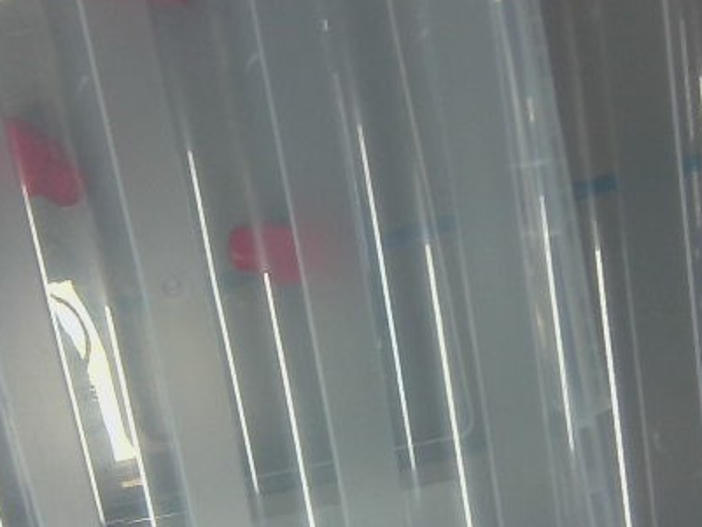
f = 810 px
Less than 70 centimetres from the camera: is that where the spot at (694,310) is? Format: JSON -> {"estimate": true}
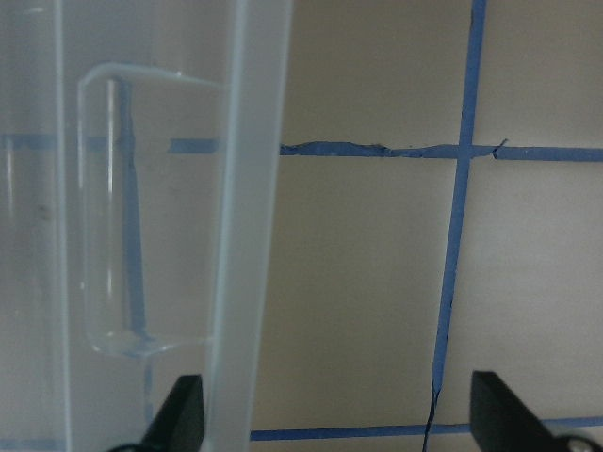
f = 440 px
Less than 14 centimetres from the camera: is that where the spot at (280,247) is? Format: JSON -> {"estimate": false}
